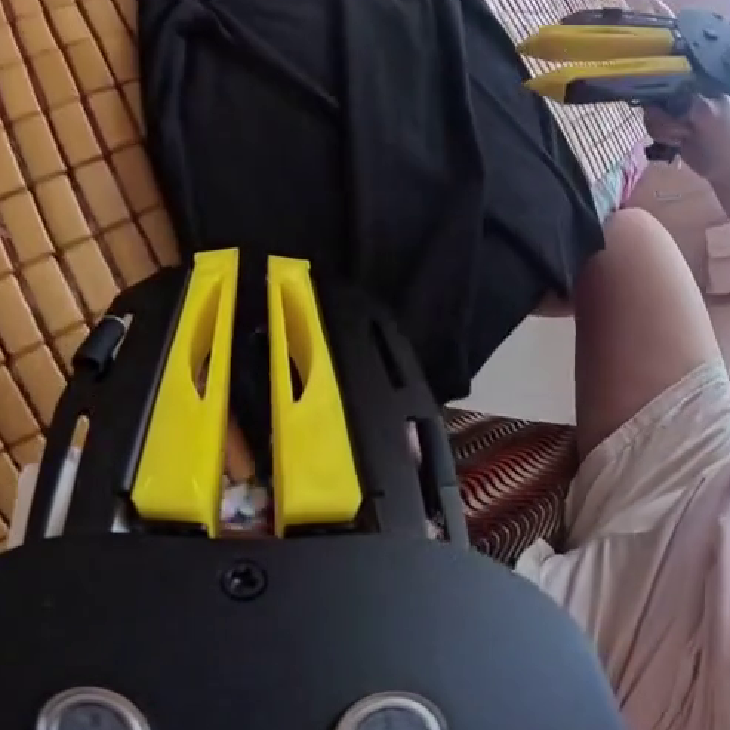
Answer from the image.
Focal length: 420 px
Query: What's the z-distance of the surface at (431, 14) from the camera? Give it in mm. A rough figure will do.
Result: 281
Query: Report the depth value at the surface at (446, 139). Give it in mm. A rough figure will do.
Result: 278
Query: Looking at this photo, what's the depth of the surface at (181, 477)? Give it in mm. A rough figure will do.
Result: 65
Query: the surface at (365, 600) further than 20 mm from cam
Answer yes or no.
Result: yes
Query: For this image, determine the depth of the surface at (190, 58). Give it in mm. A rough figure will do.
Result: 173
